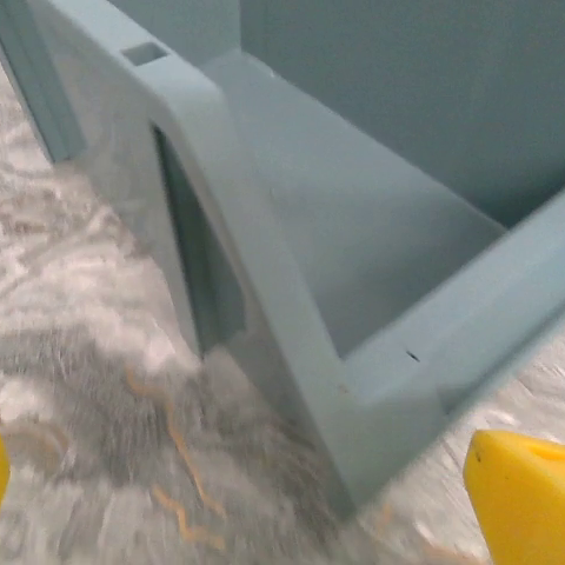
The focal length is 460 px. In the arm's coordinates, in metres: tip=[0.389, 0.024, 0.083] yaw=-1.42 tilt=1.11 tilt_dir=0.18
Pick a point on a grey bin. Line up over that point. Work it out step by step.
Grey bin: pixel (367, 177)
Spot straight below the gripper: (244, 521)
Gap right in the picture ≈ 0.062 m
Gap up in the picture ≈ 0.150 m
Picture right, in the arm's axes = (cos(yaw), sin(yaw)) = (cos(-1.42), sin(-1.42)) = (0.150, -0.989)
Picture up, in the arm's axes = (-sin(yaw), cos(yaw)) = (0.989, 0.150)
Move = gap right × picture right + gap up × picture up = 0.062 × (0.150, -0.989) + 0.150 × (0.989, 0.150) = (0.158, -0.039) m
New position = tip + move = (0.389, 0.024) + (0.158, -0.039) = (0.547, -0.015) m
Distance to move = √(0.158² + (-0.039)²) = 0.163 m
Lined up before the move (within 0.02 m)? 0.163 ≥ 0.02, so no
